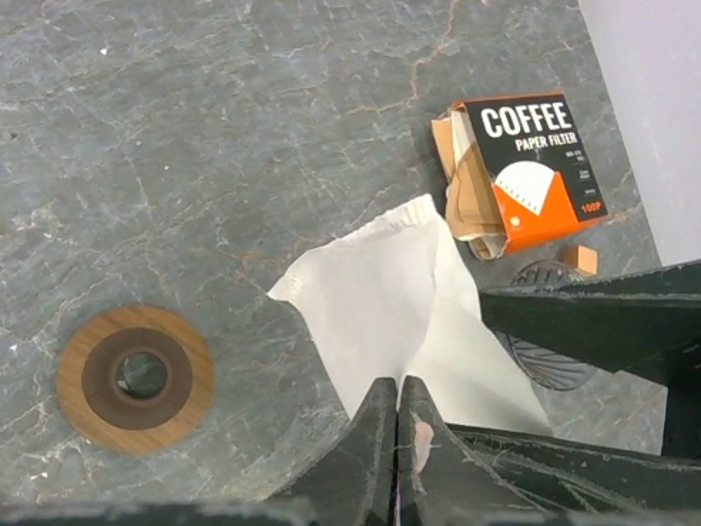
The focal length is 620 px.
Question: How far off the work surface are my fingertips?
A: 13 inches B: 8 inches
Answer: A: 13 inches

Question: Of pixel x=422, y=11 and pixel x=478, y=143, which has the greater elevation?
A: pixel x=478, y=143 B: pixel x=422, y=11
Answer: A: pixel x=478, y=143

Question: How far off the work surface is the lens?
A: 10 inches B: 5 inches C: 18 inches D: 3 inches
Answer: C: 18 inches

